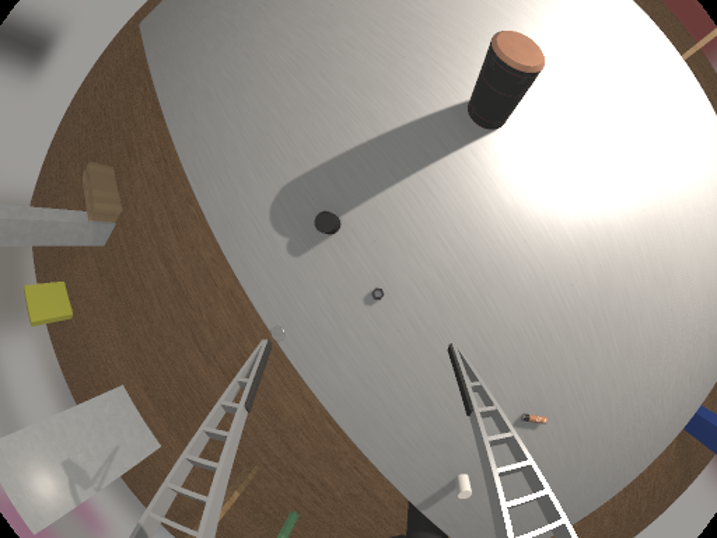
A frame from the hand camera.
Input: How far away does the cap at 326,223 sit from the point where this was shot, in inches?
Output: 12 in, roughly.
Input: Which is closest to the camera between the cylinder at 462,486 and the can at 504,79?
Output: Going with the can.
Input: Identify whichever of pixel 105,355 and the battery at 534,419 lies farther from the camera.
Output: The farther one is pixel 105,355.
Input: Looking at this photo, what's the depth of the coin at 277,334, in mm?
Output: Roughly 340 mm from the viewpoint.
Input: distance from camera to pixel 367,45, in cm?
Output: Somewhere near 30 cm.
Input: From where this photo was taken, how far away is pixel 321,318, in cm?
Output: About 33 cm from the camera.
